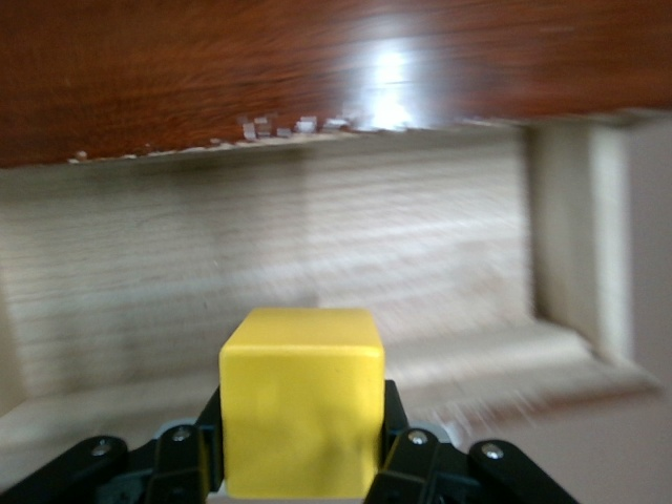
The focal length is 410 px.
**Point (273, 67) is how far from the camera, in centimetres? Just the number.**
15.4

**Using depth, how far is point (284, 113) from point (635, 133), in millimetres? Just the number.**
260

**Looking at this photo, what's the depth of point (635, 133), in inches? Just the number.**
11.0

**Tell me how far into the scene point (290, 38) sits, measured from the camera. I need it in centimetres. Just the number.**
15.4

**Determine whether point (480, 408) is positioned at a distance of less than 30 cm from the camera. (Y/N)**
Y.

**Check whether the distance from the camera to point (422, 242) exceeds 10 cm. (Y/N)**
Y.

